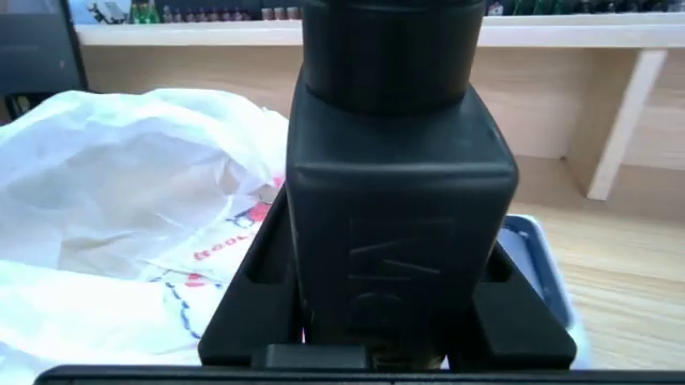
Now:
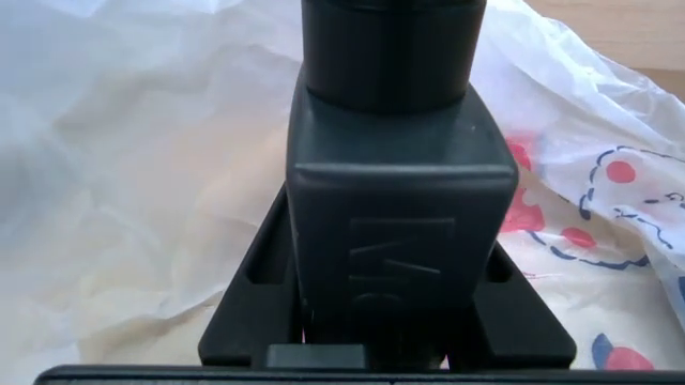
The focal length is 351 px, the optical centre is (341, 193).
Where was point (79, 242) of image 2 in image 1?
[71, 199]
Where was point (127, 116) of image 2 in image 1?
[97, 157]
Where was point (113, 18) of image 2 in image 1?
[91, 128]
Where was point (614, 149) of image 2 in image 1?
hidden
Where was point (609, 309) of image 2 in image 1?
hidden
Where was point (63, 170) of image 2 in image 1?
[70, 173]
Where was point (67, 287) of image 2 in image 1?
[63, 213]
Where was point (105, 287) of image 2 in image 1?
[77, 217]
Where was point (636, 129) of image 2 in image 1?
hidden
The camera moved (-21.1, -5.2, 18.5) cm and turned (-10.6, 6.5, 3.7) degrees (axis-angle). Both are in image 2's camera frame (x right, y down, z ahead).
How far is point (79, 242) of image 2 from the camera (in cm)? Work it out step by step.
Match in image 1: (71, 199)
Lens distortion: small
Corrected for the turn = (71, 199) rotated by (10.6, -6.5, -3.7) degrees = (-3, 152)
Shift in y = 152 − 242 = -90 px
Pixels from centre = 152 − 193 = -41 px
Depth = (focal length × move down − pixels from centre × move ahead) / shift = (351 × (-5.2) − (-41) × 18.5) / (-90) = (-1825.2 − (-758.5)) / (-90) = -1066.7 / (-90) = 11.9 cm
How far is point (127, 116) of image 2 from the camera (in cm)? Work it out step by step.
Match in image 1: (97, 157)
Lens distortion: small
Corrected for the turn = (97, 157) rotated by (10.6, -6.5, -3.7) degrees = (18, 102)
Shift in x = 18 − 127 = -109 px
Pixels from centre = 18 − 341 = -323 px
Depth = (focal length × move right − pixels from centre × move ahead) / shift = (351 × (-21.1) − (-323) × 18.5) / (-109) = (-7406.1 − (-5975.5)) / (-109) = -1430.6 / (-109) = 13.1 cm
